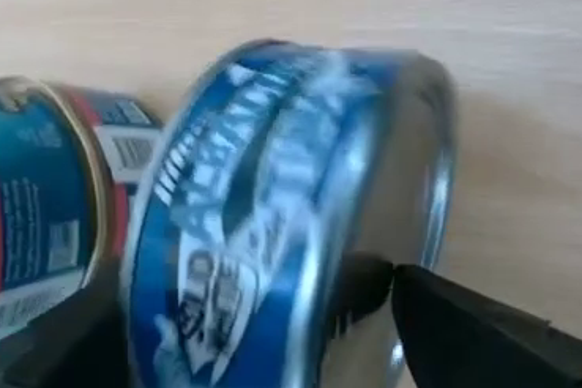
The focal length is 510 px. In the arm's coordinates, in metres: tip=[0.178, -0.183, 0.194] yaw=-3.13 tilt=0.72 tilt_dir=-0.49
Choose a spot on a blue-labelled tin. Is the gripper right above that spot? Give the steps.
Blue-labelled tin: at (295, 226)
Where the gripper would land: (273, 284)
Gap right in the image ≈ 0.022 m
Gap up in the image ≈ 0.016 m
Image right, in the arm's axes = (cos(yaw), sin(yaw)) = (cos(-3.13), sin(-3.13)) = (-1.000, -0.012)
Image up, in the arm's axes = (-sin(yaw), cos(yaw)) = (0.012, -1.000)
Move = gap right · image right + gap up · image up = 0.022 · (-1.000, -0.012) + 0.016 · (0.012, -1.000) = (-0.022, -0.016) m
Goal = tip + move = (0.178, -0.183) + (-0.022, -0.016) = (0.156, -0.199) m
Distance to move = √((-0.022)² + (-0.016)²) = 0.027 m
Lined up (within 0.02 m)? 0.027 ≥ 0.02, so no
